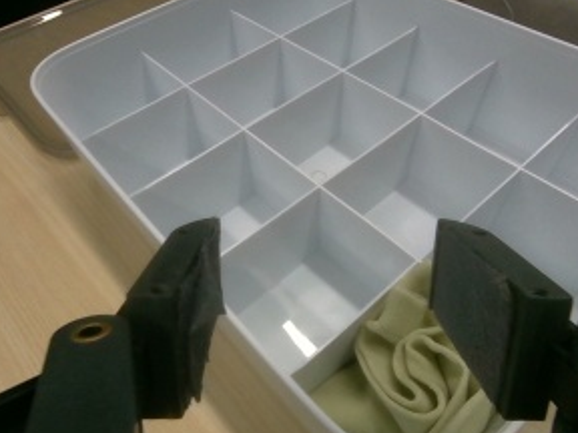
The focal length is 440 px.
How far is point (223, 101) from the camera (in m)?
0.30
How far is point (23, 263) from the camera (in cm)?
27.0
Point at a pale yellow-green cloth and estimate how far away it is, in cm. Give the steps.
Location: (404, 397)
Edges: (361, 328), (486, 422)
Size in pixels = sqrt((486 - 361)**2 + (422 - 328)**2) = 156 px
Actual size ~ 5.4 cm
Distance from the camera = focal length * actual size / size in pixels = 440 * 5.4 / 156 = 15.2 cm
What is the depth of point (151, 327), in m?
0.07
